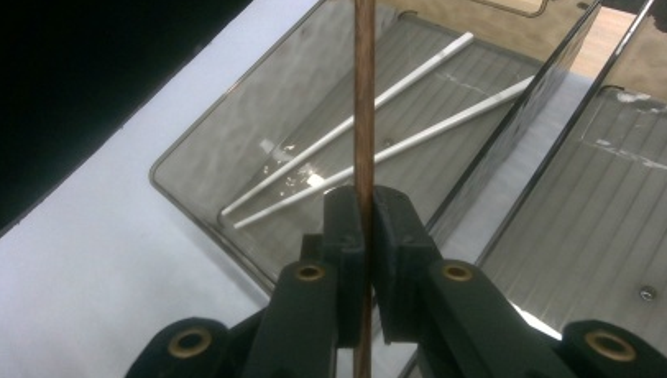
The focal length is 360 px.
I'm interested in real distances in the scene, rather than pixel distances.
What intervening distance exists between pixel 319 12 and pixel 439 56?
105mm

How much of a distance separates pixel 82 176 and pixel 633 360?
39.5 cm

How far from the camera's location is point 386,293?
0.077 meters

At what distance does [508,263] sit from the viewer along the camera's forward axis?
217mm

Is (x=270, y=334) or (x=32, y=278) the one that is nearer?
(x=270, y=334)

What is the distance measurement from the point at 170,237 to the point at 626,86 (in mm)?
352

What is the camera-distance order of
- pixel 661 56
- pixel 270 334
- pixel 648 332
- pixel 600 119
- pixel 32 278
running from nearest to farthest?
pixel 270 334
pixel 648 332
pixel 661 56
pixel 600 119
pixel 32 278

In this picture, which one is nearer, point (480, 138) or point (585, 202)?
point (585, 202)

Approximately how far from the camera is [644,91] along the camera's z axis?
0.793ft

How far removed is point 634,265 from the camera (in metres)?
0.203

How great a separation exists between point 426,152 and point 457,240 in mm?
69

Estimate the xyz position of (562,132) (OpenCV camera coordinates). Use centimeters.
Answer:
(15.6, -3.9, 24.2)

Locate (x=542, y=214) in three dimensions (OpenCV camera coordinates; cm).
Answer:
(13.2, 1.6, 22.5)

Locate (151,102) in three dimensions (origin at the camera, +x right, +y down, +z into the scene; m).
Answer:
(-0.182, -0.087, 0.356)

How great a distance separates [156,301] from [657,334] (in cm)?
30.8

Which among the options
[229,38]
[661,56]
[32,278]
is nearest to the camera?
[661,56]

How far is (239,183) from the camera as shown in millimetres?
280

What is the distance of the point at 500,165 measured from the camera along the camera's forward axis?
0.805 feet

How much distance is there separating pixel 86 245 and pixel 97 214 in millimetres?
28

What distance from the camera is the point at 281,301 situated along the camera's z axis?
0.061 metres

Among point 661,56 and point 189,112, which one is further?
point 189,112

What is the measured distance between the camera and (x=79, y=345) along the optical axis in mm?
257

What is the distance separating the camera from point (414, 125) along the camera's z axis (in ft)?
0.899
